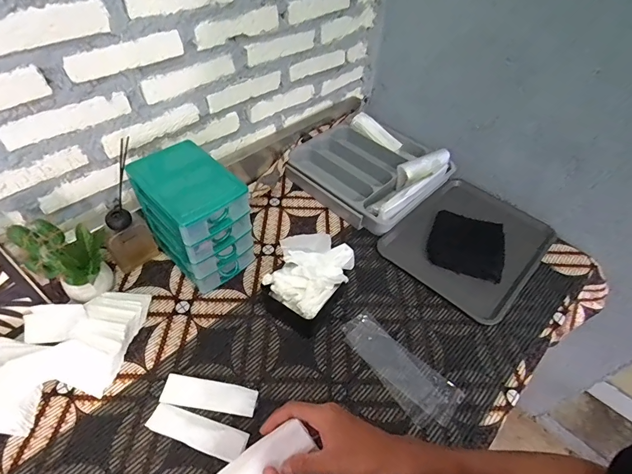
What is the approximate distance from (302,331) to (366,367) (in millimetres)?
132

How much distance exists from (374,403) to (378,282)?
24.1cm

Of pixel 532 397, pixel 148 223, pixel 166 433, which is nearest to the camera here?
pixel 166 433

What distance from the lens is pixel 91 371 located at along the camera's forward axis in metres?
0.584

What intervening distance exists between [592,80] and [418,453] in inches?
31.68

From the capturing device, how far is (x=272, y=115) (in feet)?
2.971

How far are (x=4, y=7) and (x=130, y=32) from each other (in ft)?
0.511

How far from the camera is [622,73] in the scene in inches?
27.65

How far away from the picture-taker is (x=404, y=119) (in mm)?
1255

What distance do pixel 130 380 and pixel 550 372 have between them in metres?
1.277

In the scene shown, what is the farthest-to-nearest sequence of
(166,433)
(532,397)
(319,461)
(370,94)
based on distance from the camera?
(532,397)
(370,94)
(166,433)
(319,461)

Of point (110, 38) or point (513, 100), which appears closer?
point (110, 38)

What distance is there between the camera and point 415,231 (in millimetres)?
936

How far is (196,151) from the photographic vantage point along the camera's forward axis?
0.681 metres

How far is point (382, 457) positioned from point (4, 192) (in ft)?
2.196

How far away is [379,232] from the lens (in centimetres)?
83.2

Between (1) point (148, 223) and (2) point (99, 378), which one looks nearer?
(2) point (99, 378)

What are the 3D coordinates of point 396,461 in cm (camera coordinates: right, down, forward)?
(8.4, 23.5, 37.4)

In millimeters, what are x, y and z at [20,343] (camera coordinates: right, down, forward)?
(-512, 183, 618)

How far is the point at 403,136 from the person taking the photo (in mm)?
1036

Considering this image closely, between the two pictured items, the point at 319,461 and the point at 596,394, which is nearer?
the point at 319,461

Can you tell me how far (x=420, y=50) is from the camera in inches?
41.62

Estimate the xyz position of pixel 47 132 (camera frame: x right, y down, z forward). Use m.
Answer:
(-0.425, -0.165, 0.566)
